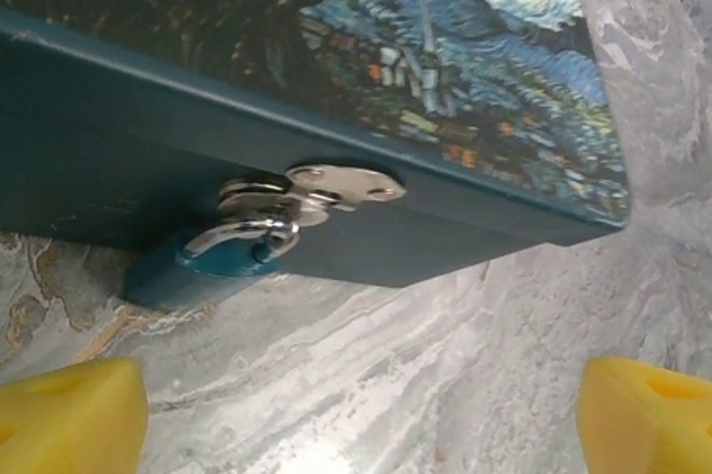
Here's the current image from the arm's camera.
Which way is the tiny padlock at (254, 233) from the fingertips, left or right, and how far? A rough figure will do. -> 2 cm to the left
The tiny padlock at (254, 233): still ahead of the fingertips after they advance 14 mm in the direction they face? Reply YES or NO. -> YES
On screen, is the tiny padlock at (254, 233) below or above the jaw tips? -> above
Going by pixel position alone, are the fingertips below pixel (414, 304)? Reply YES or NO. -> YES
